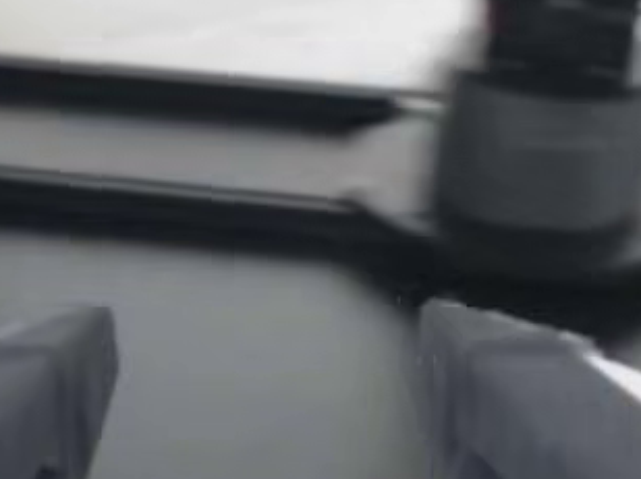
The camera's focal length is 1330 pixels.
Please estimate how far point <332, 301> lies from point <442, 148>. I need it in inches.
4 in.

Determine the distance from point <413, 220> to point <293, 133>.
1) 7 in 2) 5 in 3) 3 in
1

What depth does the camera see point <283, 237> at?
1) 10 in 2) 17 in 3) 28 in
3

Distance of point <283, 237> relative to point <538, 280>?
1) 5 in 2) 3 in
1

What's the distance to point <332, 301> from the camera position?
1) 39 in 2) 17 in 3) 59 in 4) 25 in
4

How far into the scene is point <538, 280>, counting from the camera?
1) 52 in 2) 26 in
2

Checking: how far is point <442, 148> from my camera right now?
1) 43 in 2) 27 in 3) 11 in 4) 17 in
2

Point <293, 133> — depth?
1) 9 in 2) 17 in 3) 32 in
3

